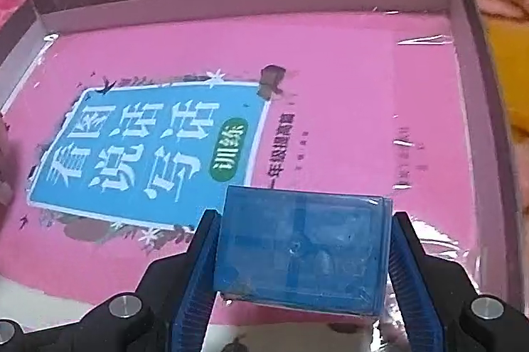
Please tell me how long the small blue box is. -> ~4.1 centimeters
